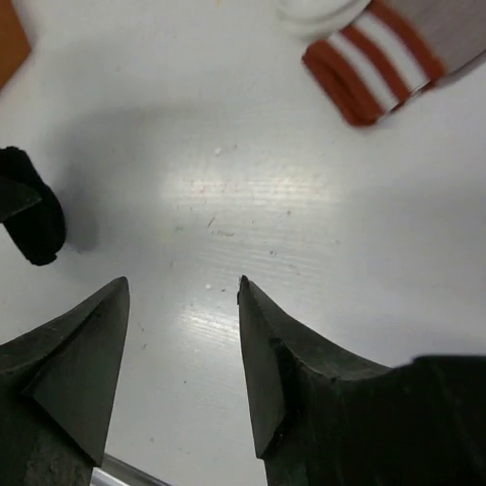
Input: Is the tan sock at pixel (405,45) most distant from the right or left edge of the photo?
Output: Left.
Input: If a divider were set up midway between the tan sock at pixel (405,45) and the plain white fabric sock at pixel (311,19), which compartment would the tan sock at pixel (405,45) end up in, from the camera's view: left or right?
Output: Right.
Input: Seen from the camera, to align the gripper with the plain white fabric sock at pixel (311,19), should I move the gripper left or right?
Output: Right.
